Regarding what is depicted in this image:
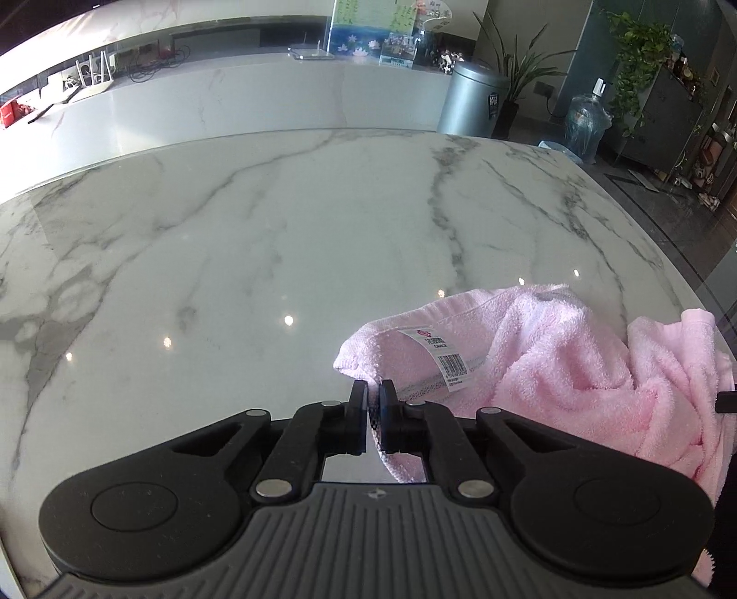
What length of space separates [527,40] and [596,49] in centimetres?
65.9

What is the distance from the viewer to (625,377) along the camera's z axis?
0.196 m

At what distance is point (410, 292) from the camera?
0.849 ft

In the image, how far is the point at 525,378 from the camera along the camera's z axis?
0.615ft

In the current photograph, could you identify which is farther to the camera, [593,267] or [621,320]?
[593,267]

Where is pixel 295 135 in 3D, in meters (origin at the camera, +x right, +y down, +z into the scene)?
(-0.103, -0.219, 0.401)

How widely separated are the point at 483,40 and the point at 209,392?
198.7cm

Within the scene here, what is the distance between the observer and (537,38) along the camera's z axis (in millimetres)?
1371

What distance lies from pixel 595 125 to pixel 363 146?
2067mm

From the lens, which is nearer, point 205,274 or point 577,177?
point 205,274

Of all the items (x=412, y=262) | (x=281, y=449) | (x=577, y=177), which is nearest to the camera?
(x=281, y=449)

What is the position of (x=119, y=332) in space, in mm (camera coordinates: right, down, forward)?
(-177, 19, 192)

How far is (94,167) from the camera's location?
1.027 ft

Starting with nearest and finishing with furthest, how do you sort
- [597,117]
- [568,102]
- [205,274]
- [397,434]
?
[397,434] < [205,274] < [597,117] < [568,102]

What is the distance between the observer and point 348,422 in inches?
4.01

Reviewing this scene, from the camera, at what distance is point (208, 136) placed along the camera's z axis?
1166 millimetres

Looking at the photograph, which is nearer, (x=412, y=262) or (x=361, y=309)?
(x=361, y=309)

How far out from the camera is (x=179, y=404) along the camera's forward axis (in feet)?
0.569

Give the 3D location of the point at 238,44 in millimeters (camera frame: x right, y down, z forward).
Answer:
(-599, -1148, 1107)

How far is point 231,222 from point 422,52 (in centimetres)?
151.8

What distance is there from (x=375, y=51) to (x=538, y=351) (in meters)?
1.572

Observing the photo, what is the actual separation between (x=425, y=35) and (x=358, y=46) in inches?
12.57

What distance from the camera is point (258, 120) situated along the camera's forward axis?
47.21 inches
